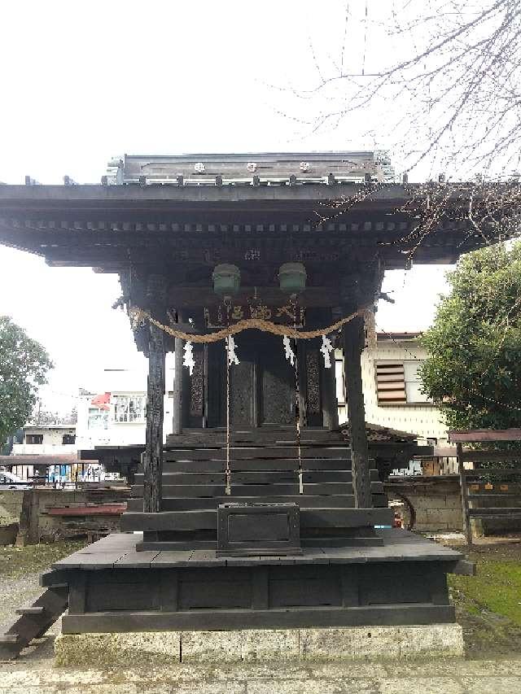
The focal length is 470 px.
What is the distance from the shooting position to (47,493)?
18000 mm

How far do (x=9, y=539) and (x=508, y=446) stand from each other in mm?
17604

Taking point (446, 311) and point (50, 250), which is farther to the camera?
point (446, 311)

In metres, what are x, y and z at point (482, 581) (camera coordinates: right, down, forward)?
(4.78, 5.05, 10.21)

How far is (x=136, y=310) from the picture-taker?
7.66 m

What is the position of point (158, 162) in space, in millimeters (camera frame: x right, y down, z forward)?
(-3005, -5435, 13930)

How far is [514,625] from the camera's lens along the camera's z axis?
7078 millimetres

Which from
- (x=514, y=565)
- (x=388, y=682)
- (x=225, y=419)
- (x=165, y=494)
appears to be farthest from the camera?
(x=514, y=565)

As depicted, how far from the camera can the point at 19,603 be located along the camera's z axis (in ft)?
30.2

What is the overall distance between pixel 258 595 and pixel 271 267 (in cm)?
508

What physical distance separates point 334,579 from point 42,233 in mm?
6674

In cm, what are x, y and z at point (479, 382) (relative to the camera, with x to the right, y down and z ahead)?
(754, 123, 1628)

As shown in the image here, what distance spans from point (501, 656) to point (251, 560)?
3.28m

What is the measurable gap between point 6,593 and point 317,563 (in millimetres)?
7740

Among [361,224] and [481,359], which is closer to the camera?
[361,224]

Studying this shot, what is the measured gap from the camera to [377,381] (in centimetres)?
2470

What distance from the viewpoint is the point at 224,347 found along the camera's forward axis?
31.8 feet

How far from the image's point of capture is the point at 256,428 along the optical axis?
29.5 ft

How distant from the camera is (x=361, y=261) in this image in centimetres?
803

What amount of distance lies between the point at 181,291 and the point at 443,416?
15.9 metres

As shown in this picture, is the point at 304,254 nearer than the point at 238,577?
No

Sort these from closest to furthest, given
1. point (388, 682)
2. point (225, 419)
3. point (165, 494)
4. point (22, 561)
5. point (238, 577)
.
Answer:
point (388, 682), point (238, 577), point (165, 494), point (225, 419), point (22, 561)

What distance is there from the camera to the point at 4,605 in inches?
354
